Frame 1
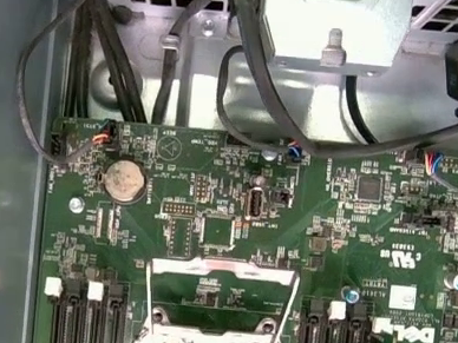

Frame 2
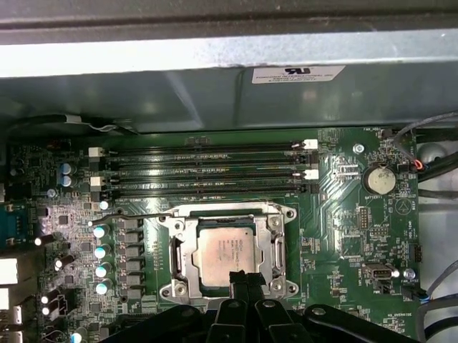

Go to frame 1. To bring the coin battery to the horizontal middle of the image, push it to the right.
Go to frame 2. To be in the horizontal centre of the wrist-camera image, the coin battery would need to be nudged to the left.
